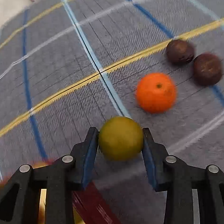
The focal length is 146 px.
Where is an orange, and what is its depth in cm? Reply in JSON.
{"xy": [156, 92], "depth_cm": 11.8}
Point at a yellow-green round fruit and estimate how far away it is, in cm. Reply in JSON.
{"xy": [121, 138], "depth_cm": 10.1}
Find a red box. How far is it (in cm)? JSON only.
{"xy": [99, 215], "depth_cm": 8.5}
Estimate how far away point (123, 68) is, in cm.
16.3
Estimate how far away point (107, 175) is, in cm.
12.4
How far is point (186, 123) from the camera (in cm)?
13.0
